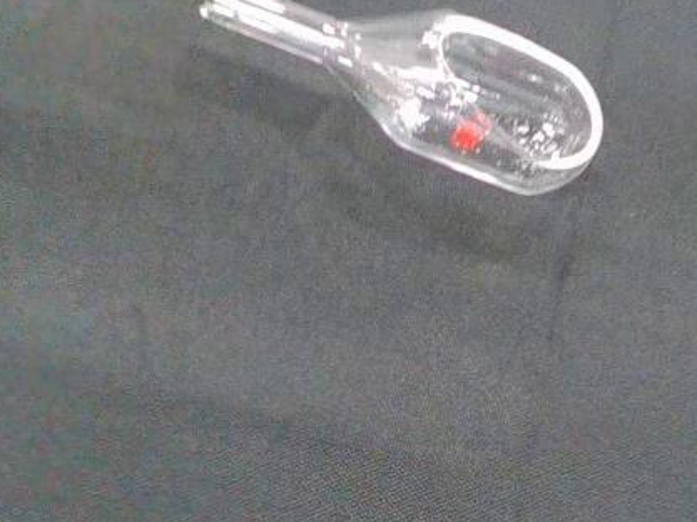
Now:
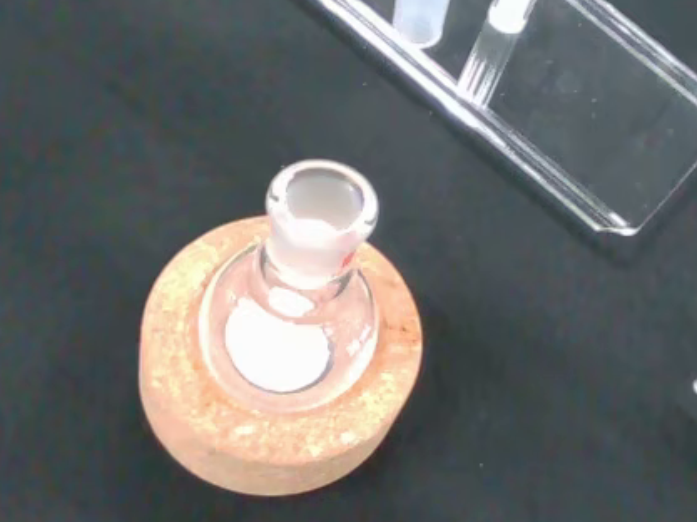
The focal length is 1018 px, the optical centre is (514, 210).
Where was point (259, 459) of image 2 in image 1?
out of view
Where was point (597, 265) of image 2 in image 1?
out of view
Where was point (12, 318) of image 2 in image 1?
out of view
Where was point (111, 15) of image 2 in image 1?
out of view
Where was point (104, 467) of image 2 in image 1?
out of view
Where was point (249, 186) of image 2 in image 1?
out of view
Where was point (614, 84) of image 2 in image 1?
out of view
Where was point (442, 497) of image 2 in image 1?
out of view
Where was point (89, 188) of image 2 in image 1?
out of view
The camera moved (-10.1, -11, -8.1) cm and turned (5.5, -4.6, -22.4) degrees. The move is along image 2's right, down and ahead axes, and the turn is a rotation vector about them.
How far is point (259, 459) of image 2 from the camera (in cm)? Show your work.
Match in image 1: out of view, so can't triangulate
Depth by eye ~ 27.6 cm
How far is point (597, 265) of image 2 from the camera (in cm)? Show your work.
Match in image 1: out of view, so can't triangulate
Depth by eye ~ 38.2 cm
